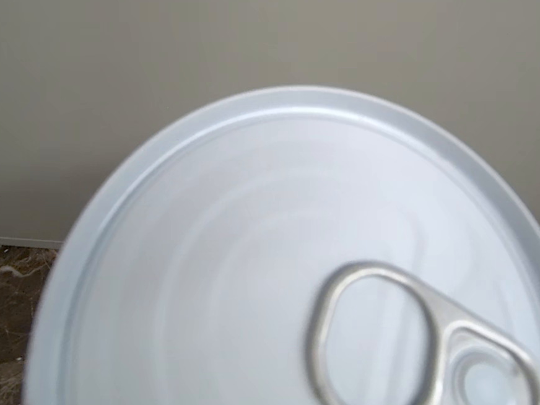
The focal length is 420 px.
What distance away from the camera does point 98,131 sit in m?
0.211

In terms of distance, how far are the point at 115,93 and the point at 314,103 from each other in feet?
0.477

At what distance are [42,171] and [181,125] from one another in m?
0.192

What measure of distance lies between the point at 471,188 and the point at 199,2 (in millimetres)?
131

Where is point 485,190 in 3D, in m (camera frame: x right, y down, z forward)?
(0.038, -0.002, 0.072)

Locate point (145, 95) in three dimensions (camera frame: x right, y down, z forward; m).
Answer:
(-0.058, -0.048, 0.194)

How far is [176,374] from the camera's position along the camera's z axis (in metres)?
0.073

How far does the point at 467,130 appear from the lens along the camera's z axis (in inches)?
8.57

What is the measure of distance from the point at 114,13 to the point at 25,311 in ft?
0.628

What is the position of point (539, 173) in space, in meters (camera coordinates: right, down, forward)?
(0.165, -0.017, 0.246)

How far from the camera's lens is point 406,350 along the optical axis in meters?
0.065

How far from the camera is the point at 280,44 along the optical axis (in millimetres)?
175

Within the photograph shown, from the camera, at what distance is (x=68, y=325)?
0.234ft

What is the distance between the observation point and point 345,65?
18.4 centimetres

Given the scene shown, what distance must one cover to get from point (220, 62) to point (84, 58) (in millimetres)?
58

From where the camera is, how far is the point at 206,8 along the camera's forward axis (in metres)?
0.163

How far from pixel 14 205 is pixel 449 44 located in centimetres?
25.3

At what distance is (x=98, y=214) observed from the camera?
0.076 m
